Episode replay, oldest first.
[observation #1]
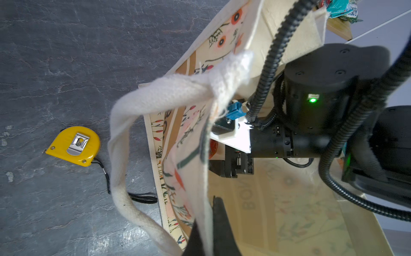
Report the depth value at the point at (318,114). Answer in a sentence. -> In this image, the depth of the point at (318,114) is roughly 127 millimeters.
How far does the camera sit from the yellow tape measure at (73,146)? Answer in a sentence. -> The yellow tape measure at (73,146) sits 228 millimeters from the camera.
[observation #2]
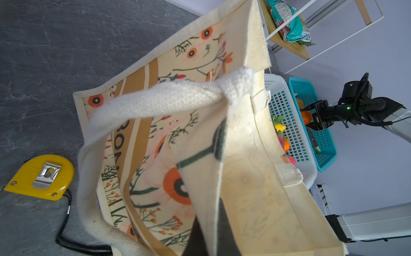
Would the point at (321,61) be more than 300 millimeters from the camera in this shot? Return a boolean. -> true
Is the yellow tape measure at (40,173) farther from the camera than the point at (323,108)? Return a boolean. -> false
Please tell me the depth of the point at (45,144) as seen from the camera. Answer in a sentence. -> The camera is separated from the point at (45,144) by 227 millimeters.
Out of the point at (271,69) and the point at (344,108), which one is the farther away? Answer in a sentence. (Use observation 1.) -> Between the point at (271,69) and the point at (344,108), the one lying at greater depth is the point at (344,108).
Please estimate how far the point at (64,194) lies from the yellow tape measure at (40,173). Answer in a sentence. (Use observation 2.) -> In the real scene, the point at (64,194) and the yellow tape measure at (40,173) are separated by 44 millimeters, point to point.
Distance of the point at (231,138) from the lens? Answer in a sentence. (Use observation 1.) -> Looking through the camera, the point at (231,138) is about 158 millimeters away.
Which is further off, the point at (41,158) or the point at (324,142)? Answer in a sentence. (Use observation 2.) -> As for the point at (41,158) and the point at (324,142), the farther away is the point at (324,142).
